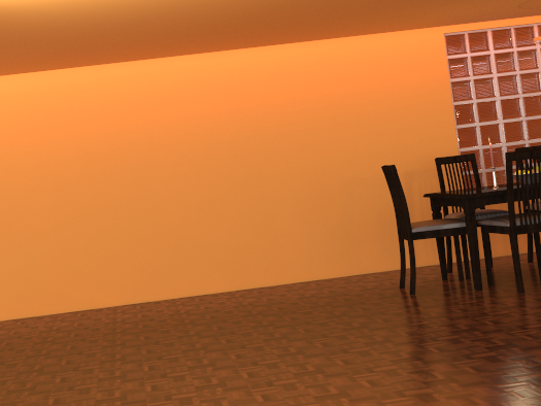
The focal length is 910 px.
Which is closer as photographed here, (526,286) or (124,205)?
(526,286)

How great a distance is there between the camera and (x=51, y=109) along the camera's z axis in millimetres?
6527

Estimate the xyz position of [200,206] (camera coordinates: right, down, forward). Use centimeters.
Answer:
(-52, 3, 672)

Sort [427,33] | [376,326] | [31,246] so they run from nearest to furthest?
[376,326] → [31,246] → [427,33]

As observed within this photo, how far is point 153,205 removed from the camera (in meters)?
6.66

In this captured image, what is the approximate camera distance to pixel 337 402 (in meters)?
3.43

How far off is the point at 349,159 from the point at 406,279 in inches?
40.9

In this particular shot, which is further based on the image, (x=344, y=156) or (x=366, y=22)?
(x=344, y=156)

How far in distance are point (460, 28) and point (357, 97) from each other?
949 millimetres

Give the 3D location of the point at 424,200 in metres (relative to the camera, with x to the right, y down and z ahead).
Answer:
(1.14, -0.02, 6.99)

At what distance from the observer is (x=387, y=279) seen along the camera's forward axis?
6495 mm

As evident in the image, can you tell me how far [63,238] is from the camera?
656 cm

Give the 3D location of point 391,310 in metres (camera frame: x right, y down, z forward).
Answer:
(0.67, 0.60, 5.24)

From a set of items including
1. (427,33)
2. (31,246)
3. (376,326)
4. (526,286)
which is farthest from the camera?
(427,33)

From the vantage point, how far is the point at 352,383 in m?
3.68

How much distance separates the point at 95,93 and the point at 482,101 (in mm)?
2911

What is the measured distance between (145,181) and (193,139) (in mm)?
468

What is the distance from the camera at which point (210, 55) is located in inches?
264

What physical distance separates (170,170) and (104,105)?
2.23 ft

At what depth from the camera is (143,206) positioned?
6654 millimetres

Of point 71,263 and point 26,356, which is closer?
point 26,356

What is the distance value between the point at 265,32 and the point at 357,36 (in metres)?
1.39

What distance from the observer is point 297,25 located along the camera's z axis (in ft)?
18.2
